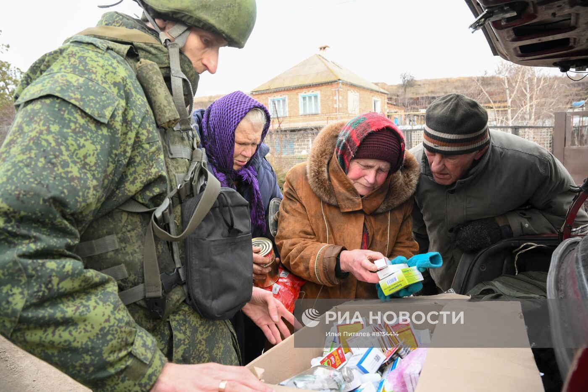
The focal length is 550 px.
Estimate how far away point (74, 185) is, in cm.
94.3
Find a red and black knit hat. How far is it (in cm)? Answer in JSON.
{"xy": [370, 141], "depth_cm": 172.4}
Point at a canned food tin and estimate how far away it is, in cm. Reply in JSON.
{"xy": [270, 262], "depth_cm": 164.0}
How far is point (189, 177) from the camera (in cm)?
116.8
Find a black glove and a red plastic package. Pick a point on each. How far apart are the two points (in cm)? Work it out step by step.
Black glove: pixel (483, 233), depth ≈ 186.4 cm
Red plastic package: pixel (286, 288), depth ≈ 171.5 cm
Offset in the image plane ≈ 67.7 cm
Depth offset = 186.4 - 171.5 = 14.9 cm
Distance = √(offset in the image plane² + depth offset²) = √(67.7² + 14.9²) = 69.3 cm
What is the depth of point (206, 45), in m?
1.231
